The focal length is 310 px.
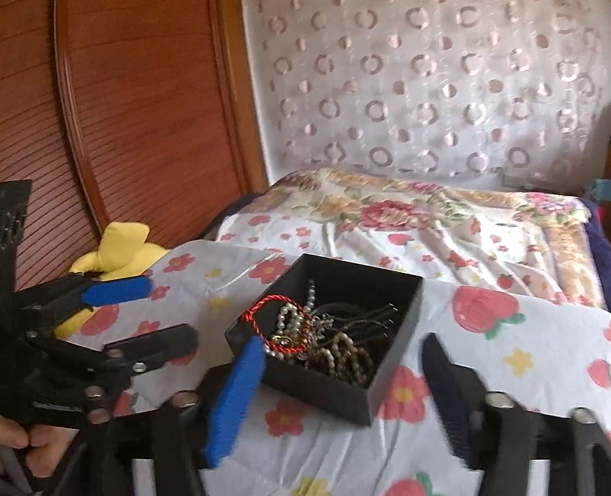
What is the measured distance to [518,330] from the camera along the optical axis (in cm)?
24.2

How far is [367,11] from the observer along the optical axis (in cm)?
147.6

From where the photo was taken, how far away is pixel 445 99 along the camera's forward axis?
159.1cm

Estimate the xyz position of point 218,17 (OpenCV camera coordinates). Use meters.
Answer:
(-0.402, -0.977, 0.996)

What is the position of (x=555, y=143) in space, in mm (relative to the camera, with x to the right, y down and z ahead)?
(1493, -676, 1335)

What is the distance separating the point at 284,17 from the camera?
1700mm

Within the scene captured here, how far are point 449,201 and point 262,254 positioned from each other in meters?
0.913

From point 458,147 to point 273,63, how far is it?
4.625 ft

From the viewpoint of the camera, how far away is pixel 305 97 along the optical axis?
1984mm

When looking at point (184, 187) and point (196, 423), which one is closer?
point (196, 423)

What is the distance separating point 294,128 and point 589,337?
220.5 cm

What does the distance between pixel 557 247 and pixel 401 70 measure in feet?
4.687

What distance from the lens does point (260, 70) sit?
198.9 centimetres

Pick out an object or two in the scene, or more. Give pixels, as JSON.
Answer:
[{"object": "reddish wooden slatted wardrobe door", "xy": [93, 91]}]

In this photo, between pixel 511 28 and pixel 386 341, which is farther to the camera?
pixel 511 28

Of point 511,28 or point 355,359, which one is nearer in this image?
point 355,359

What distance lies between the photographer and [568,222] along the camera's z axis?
794 mm

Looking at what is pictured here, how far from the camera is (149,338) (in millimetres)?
135
